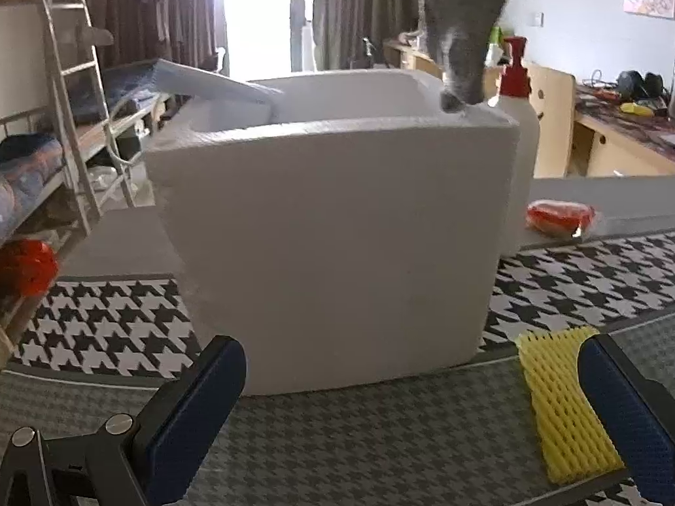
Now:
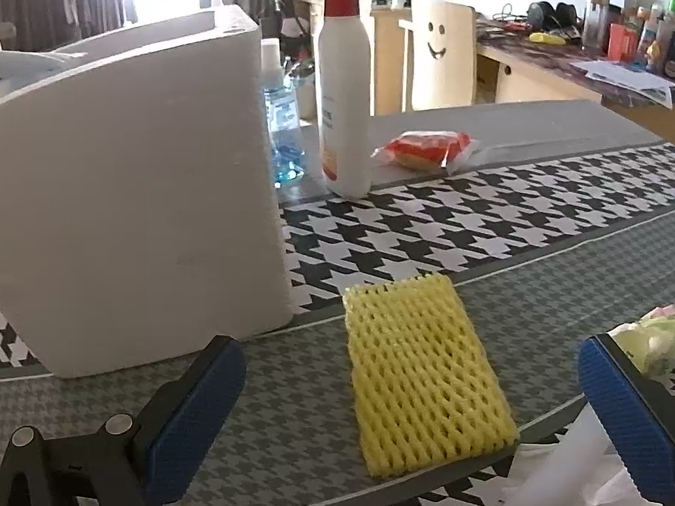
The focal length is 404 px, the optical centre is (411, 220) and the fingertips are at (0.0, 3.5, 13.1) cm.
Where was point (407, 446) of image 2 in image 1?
[582, 456]
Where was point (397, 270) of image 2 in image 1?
[551, 322]
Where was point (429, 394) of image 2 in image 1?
[593, 418]
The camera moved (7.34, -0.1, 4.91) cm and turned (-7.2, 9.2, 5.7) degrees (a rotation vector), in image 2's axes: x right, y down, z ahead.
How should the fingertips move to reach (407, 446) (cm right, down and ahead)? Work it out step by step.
In image 1: (582, 456)
Lens distortion: too large to triangulate
Estimated depth ≈ 15.1 cm
Right of the camera ≈ -0.2 cm
Down from the camera ≈ 9.5 cm
Offset = (right, down, depth) - fingertips = (-0.2, 9.5, 15.1) - (0.0, 3.5, 13.1) = (-0.2, 6.0, 2.0) cm
If I closed now, would that point be between the fingertips? no
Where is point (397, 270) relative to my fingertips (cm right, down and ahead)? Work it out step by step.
In image 1: (551, 322)
Lens distortion: too large to triangulate
Estimated depth ≈ 26.1 cm
Right of the camera = (x - centre x) × depth / focal length = (397 - 411) × 26.1 / 404 = -0.9 cm
Down from the camera = (y - centre y) × depth / focal length = (270 - 220) × 26.1 / 404 = 3.2 cm
Offset = (right, down, depth) - fingertips = (-0.9, 3.2, 26.1) - (0.0, 3.5, 13.1) = (-0.9, -0.3, 13.0) cm
If I closed now, would that point be between the fingertips? no
